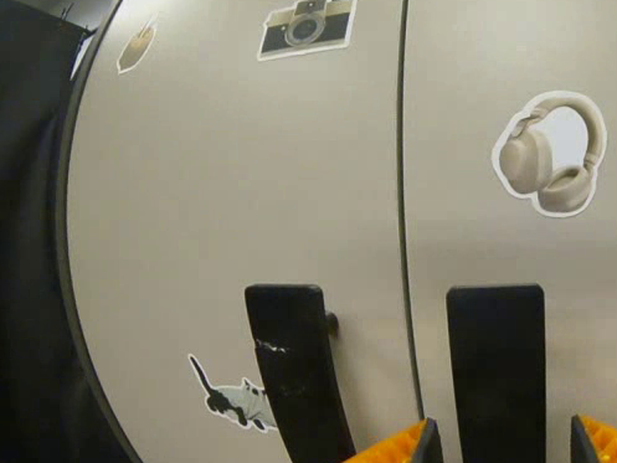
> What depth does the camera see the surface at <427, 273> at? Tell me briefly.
Close to 15.7 centimetres.
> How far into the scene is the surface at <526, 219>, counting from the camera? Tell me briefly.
13.9 centimetres from the camera.
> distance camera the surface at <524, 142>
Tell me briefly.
It's 13.8 centimetres away.
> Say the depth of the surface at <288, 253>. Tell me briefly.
Somewhere near 18.3 centimetres.
